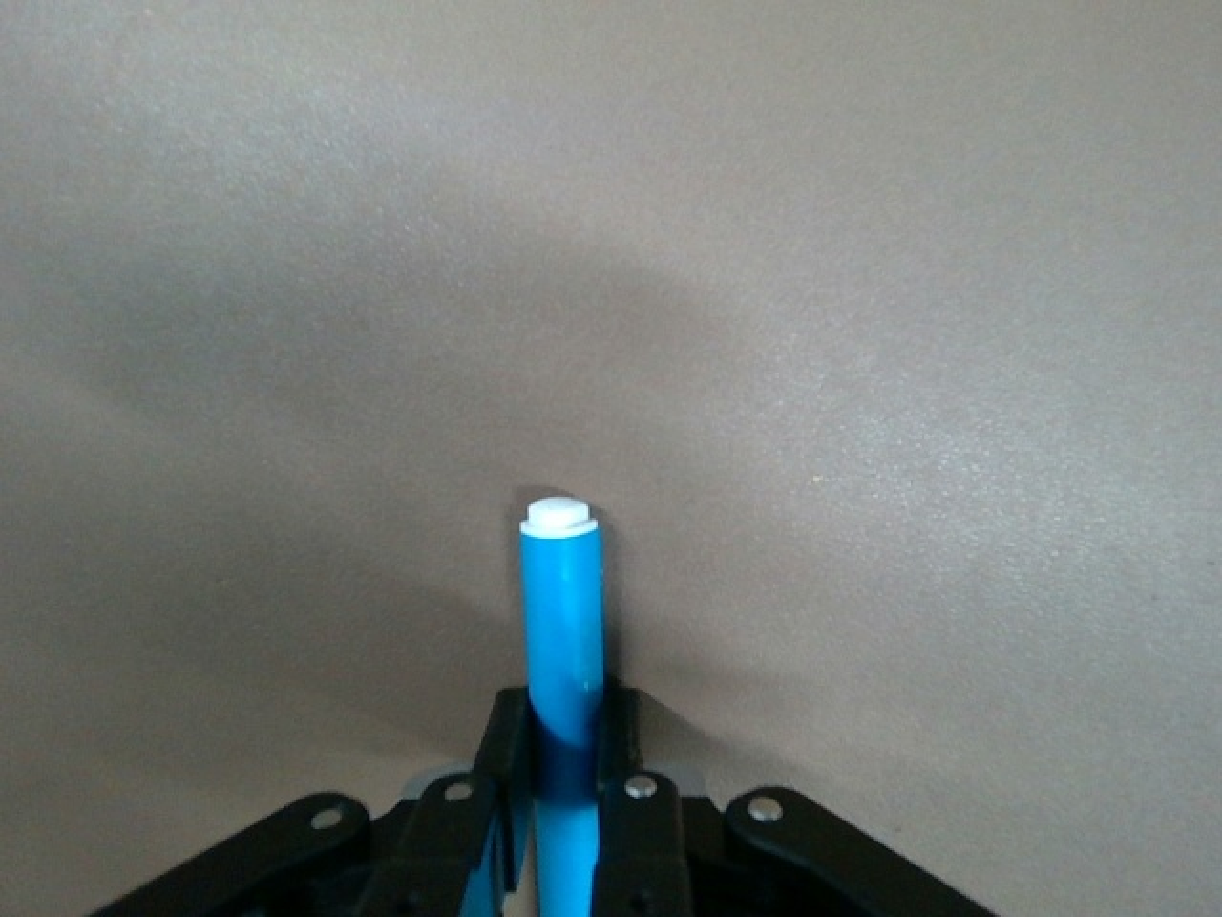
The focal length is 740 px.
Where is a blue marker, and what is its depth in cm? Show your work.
Position in the image: (562, 539)
Edges: (534, 707), (599, 706)
Size in the image = √((599 - 534)² + (707 - 706)²) = 65 px
Real size ≈ 1.3 cm
Distance = focal length · real size / size in the image = 740 · 1.3 / 65 = 14.8 cm
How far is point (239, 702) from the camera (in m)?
0.15
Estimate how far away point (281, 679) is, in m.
0.15
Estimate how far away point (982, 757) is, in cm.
14.7
